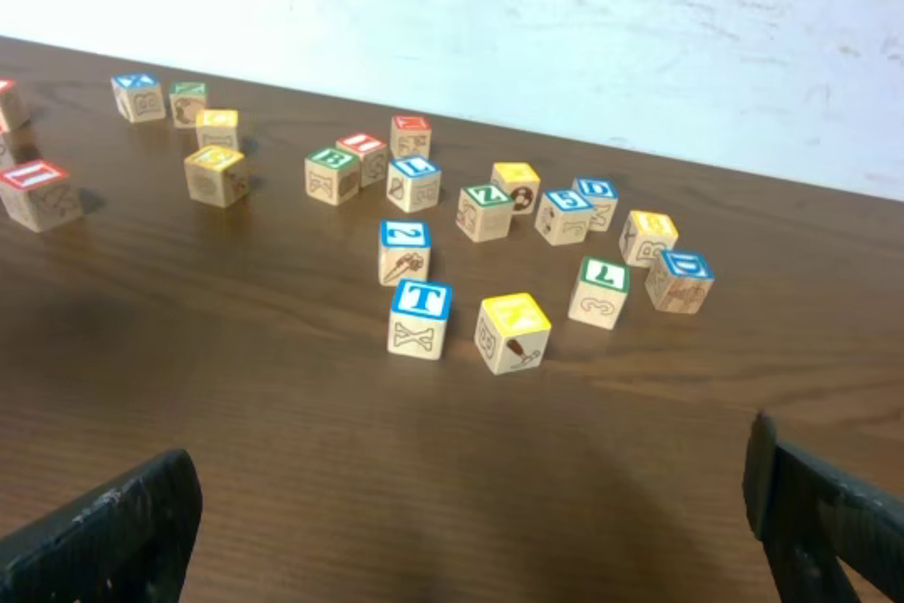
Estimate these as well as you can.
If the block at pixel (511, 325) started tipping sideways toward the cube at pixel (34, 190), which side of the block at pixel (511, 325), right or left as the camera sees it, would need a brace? Left.
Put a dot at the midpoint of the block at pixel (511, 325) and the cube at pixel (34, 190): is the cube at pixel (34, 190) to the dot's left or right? Left.
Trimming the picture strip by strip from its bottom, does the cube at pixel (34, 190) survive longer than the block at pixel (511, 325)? Yes.
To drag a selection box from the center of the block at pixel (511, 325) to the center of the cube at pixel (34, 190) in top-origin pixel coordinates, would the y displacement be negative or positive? Negative.
